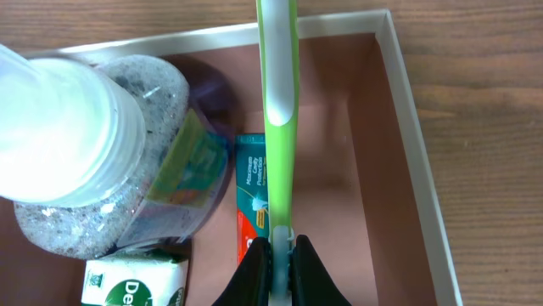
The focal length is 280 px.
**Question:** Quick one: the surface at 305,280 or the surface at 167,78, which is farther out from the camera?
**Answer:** The surface at 167,78.

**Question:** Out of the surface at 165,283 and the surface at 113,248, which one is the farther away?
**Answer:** The surface at 165,283.

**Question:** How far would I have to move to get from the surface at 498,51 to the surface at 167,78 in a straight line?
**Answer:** About 9.3 inches.

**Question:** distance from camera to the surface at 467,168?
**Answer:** About 7.3 inches.

